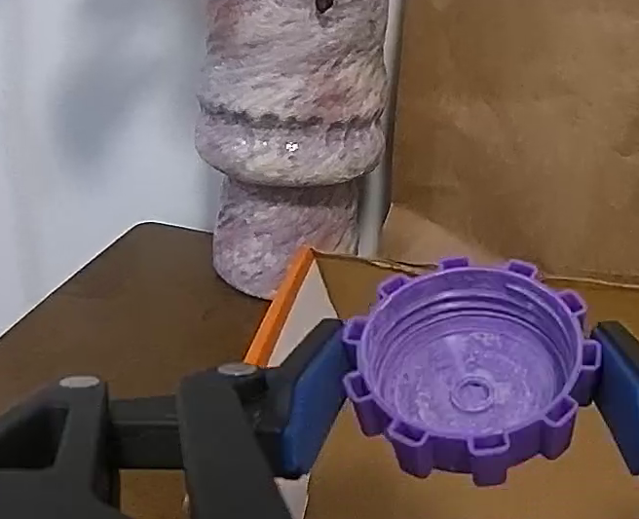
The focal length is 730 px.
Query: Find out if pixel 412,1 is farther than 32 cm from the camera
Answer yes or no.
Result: Yes.
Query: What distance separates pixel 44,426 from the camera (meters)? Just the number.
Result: 0.096
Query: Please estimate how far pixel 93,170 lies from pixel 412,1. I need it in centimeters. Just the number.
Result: 34.9
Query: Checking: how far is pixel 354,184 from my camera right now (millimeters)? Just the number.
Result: 520
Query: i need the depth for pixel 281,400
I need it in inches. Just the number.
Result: 4.6
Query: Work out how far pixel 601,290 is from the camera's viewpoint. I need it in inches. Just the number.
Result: 16.6
